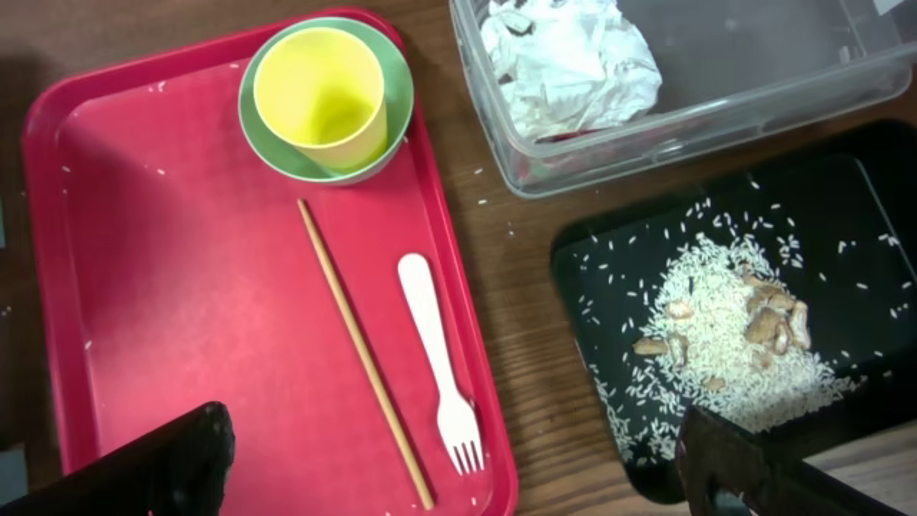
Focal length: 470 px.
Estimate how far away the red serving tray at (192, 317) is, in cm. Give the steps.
Physical span ~ 30.1 cm
Edges: (44, 312), (459, 259)
Span in the image = sqrt((459 - 44)**2 + (312 - 259)**2) = 418 px
Depth = focal length * physical span / span in the image = 470 * 30.1 / 418 = 33.8 cm
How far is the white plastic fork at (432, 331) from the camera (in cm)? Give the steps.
Physical span ~ 15.7 cm
Edges: (411, 254), (470, 471)
Span in the image = sqrt((470 - 411)**2 + (471 - 254)**2) = 225 px
Depth = focal length * physical span / span in the image = 470 * 15.7 / 225 = 32.8 cm
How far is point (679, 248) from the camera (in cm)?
33.9
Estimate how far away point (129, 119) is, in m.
0.365
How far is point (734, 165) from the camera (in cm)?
34.7
